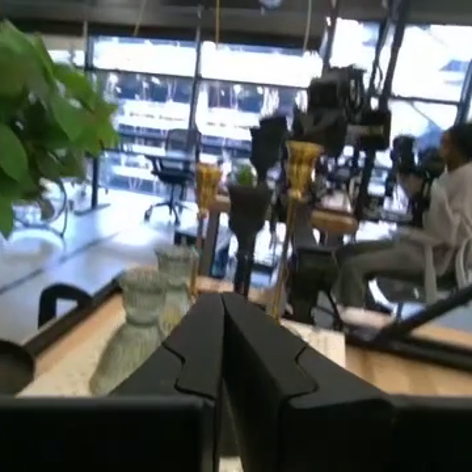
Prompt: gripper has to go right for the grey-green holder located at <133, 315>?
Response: no

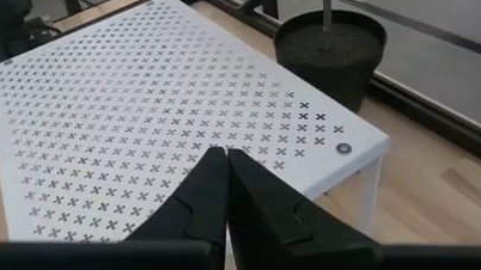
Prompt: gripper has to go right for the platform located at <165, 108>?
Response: no

